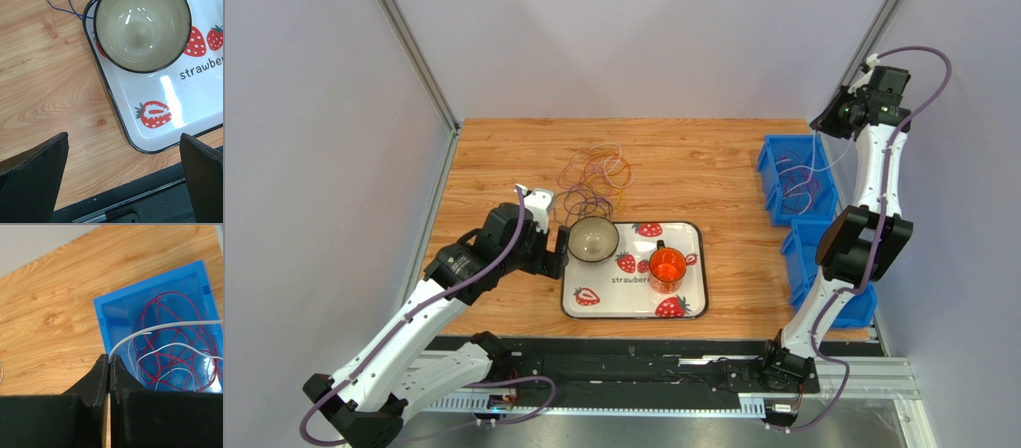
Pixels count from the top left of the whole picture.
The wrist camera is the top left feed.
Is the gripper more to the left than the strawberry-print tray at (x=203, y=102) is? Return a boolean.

True

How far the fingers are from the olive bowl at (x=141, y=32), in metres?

0.22 metres.

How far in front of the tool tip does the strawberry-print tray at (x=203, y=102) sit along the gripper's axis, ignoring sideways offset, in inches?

6 inches.

